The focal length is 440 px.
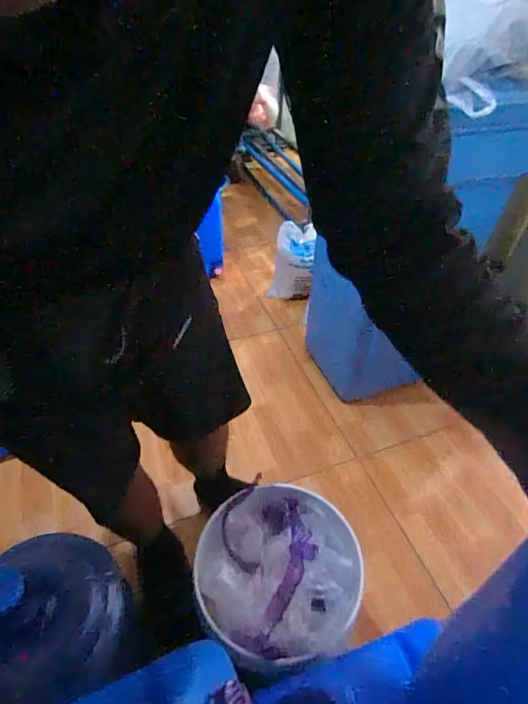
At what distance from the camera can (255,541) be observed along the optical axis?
79.2cm

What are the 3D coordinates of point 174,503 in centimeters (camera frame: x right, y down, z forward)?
(-23.3, 39.4, 113.8)

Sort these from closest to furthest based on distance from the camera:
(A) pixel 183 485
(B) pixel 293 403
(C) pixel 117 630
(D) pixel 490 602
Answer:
(D) pixel 490 602
(C) pixel 117 630
(A) pixel 183 485
(B) pixel 293 403

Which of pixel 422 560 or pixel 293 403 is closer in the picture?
pixel 422 560

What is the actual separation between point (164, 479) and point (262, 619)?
21.21 inches

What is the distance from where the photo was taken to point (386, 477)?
1183mm

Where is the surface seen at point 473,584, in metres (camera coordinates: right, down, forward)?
(0.467, 0.517, 0.972)

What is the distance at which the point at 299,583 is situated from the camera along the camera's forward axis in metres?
0.729

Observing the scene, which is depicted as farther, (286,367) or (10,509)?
(286,367)

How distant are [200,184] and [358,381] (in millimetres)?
807

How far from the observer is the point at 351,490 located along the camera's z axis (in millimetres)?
1148

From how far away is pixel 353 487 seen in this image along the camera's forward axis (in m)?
1.155

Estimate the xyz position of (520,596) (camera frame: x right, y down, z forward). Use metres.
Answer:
(0.312, 0.297, 0.532)

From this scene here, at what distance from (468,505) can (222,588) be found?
0.714m

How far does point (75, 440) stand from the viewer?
1.810 feet

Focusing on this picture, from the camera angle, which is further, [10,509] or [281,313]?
[281,313]

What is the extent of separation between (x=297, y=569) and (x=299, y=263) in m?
1.131

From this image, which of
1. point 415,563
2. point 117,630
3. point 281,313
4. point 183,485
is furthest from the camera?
point 281,313

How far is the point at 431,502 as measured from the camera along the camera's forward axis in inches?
44.82

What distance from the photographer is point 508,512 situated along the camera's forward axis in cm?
108.2

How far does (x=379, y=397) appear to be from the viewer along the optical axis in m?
1.215

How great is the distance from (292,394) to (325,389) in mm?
103

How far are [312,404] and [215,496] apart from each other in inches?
15.74
